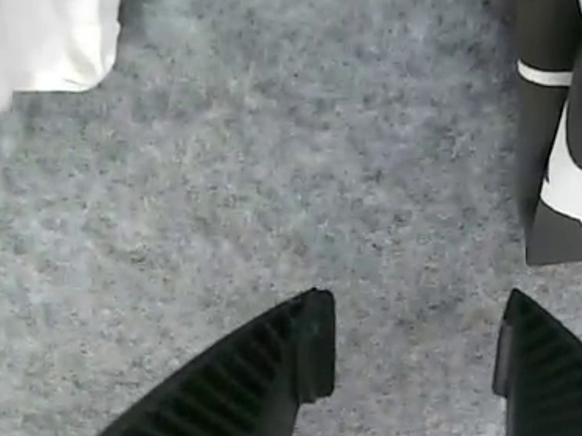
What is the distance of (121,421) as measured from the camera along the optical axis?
0.097 m

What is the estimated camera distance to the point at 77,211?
0.190 m

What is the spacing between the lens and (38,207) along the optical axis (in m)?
0.192

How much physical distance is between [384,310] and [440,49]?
74mm

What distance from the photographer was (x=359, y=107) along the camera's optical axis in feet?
0.531

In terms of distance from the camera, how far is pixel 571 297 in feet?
0.591

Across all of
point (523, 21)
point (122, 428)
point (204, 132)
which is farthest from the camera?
point (204, 132)

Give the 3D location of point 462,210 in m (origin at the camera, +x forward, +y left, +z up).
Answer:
(0.172, -0.042, 0.002)

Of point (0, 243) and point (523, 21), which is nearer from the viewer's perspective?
point (523, 21)

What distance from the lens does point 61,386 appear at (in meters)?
0.226

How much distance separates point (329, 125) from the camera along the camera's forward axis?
166 mm

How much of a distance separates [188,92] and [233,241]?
0.042 m

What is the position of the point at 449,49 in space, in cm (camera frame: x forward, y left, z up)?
(15.1, -3.5, 3.7)

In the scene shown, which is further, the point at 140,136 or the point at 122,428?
the point at 140,136

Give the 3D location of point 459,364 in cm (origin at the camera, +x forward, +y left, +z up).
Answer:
(19.8, -4.7, -4.1)

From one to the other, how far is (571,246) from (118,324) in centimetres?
12.6

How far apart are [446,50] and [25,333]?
14.6 cm

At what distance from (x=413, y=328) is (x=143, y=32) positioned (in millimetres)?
104

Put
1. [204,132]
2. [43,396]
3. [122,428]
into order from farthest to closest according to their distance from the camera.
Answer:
[43,396] > [204,132] > [122,428]

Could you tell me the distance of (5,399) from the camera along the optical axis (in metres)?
0.233

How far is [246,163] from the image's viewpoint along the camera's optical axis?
0.573ft

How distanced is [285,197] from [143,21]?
0.174 feet
